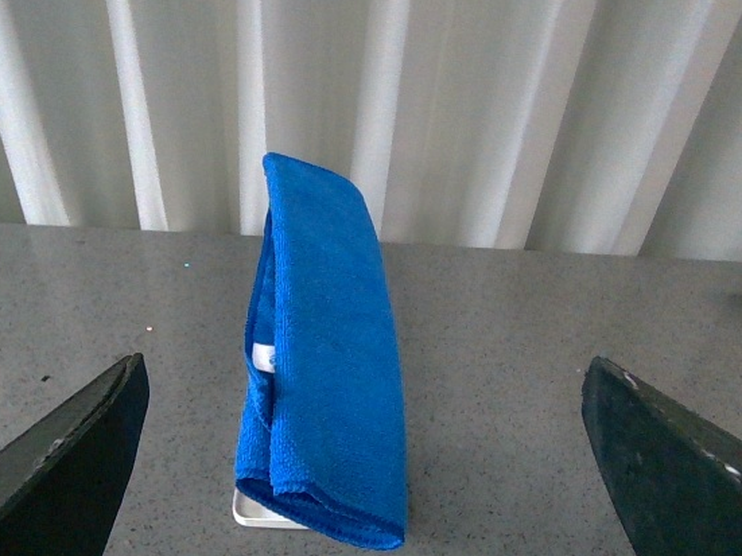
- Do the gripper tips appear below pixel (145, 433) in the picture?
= no
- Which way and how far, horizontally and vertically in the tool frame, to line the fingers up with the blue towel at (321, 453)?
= 0.4 centimeters to the left, 14.8 centimeters down
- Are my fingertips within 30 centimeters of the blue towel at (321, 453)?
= yes
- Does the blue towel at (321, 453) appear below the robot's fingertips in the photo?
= yes
